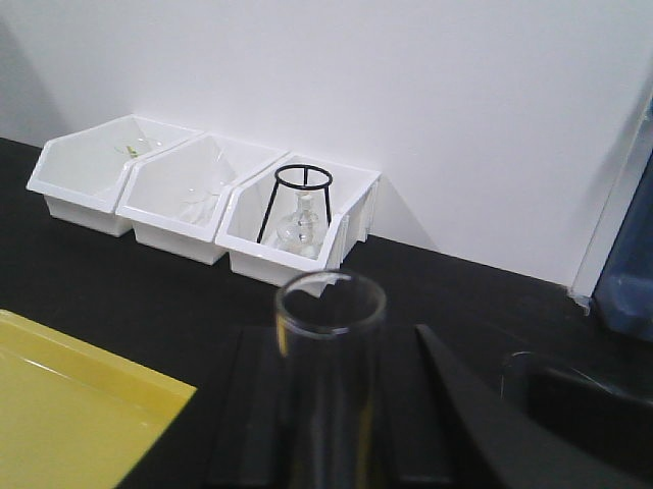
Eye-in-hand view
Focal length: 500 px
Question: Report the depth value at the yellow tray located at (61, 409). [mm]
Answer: 478 mm

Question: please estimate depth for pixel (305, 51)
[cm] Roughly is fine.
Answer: 77 cm

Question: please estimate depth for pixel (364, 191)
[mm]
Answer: 730 mm

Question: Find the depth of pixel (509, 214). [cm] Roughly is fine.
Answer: 76 cm

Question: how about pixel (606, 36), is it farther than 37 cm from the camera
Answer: yes

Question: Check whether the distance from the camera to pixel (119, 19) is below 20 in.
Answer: no

